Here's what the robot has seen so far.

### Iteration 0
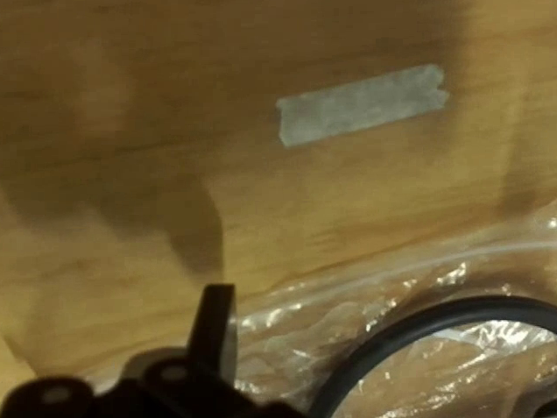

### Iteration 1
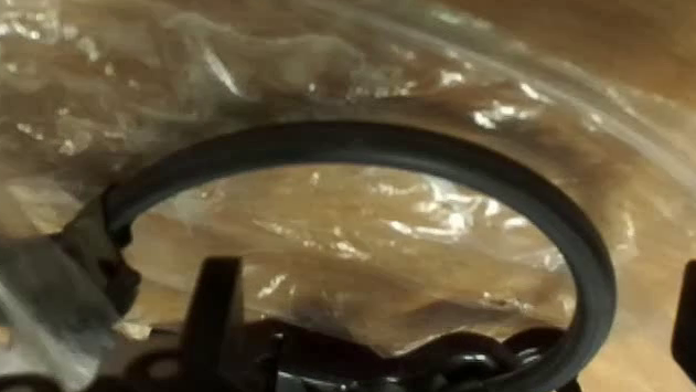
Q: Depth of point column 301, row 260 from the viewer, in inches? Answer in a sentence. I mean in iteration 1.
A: It's about 7.7 inches away.
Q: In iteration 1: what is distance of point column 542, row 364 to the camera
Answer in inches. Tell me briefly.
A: Depth: 7.6 inches.
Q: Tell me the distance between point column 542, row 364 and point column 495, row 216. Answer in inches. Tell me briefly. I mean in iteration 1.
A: Close to 1.7 inches.
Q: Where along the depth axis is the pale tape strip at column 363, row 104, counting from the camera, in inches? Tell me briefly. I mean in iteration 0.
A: Close to 5.9 inches.
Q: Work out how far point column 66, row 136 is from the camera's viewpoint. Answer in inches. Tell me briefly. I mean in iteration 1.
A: Somewhere near 6.3 inches.
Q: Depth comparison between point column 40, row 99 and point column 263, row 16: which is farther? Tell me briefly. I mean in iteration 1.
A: Point column 40, row 99.
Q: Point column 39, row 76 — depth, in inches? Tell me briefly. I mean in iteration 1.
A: About 5.7 inches.
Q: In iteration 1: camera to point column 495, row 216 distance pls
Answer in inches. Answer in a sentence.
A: It's roughly 6.8 inches from the lens.
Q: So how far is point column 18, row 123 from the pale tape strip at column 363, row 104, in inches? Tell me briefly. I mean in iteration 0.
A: Somewhere around 2.9 inches.
